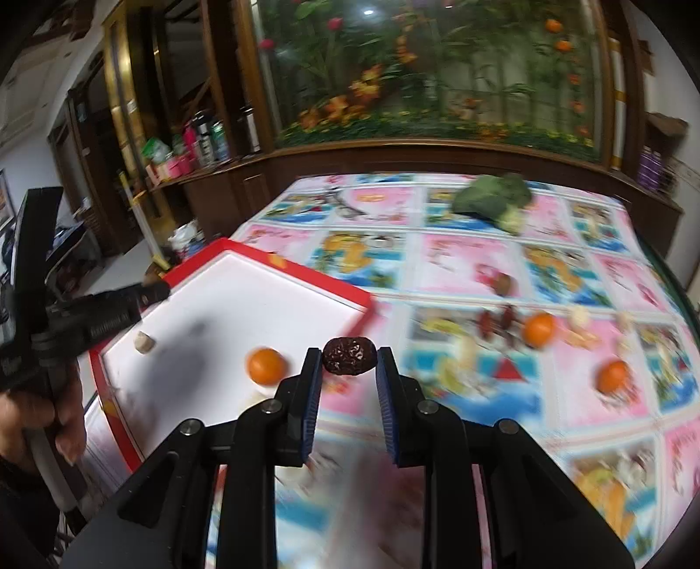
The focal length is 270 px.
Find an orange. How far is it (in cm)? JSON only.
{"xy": [266, 366], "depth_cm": 18.8}
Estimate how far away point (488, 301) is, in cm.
24.4
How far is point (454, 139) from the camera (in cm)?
96.9
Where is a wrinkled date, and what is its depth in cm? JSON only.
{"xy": [346, 356], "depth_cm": 11.7}
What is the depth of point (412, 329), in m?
0.235
